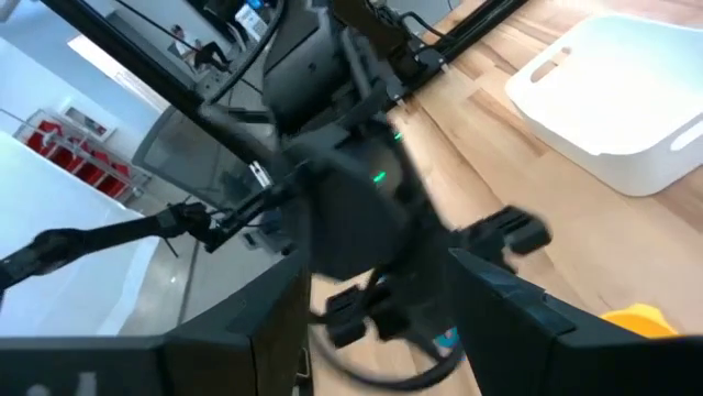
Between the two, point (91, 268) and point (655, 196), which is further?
point (91, 268)

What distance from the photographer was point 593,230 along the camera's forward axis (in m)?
0.371

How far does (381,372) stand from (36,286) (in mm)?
2673

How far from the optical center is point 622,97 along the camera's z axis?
423 mm

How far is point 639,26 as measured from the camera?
1.239ft

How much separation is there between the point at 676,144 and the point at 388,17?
0.480m

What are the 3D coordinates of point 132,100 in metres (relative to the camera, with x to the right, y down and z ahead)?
(-2.744, -1.260, 4.461)

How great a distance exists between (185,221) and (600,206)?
78.3 centimetres

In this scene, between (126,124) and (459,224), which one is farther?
(126,124)

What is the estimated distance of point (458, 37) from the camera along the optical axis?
706 mm

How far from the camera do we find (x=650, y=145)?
0.299 m

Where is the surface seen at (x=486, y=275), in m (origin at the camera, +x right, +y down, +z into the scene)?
(0.032, 0.018, 0.084)

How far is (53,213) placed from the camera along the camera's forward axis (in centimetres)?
253.4

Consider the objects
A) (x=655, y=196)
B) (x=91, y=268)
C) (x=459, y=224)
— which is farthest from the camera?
(x=91, y=268)

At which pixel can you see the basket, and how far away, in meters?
(626,100), 0.419 meters

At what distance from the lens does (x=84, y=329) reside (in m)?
2.289

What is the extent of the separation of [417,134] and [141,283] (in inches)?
115.25

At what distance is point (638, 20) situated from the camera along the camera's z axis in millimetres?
376
